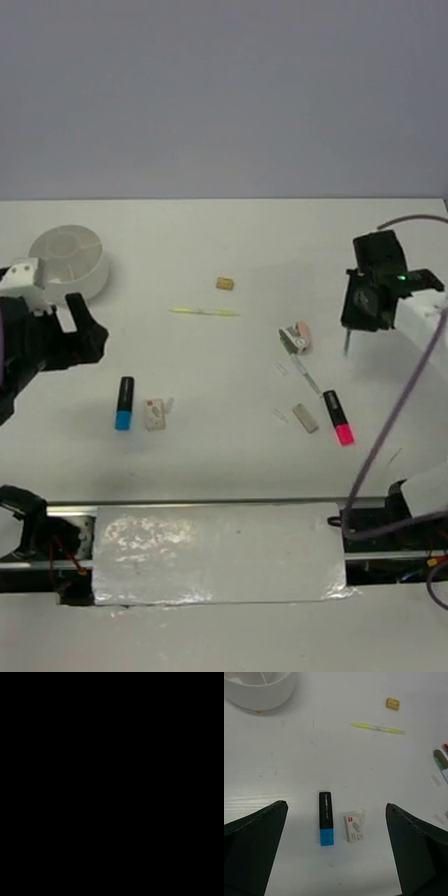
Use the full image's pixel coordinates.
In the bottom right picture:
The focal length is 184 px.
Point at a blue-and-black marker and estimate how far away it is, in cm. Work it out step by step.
Location: (325, 824)
Edge pixels: (324, 792), (327, 845)
Apparent size = sqrt((327 - 324)^2 + (845 - 792)^2) = 53 px
Real size: about 10.4 cm
Distance = focal length * real size / apparent size = 184 * 10.4 / 53 = 36.1 cm
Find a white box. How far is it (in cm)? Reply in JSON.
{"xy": [353, 828], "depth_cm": 37.0}
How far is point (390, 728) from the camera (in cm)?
44.9
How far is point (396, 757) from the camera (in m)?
0.444
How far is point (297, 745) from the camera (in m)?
0.377
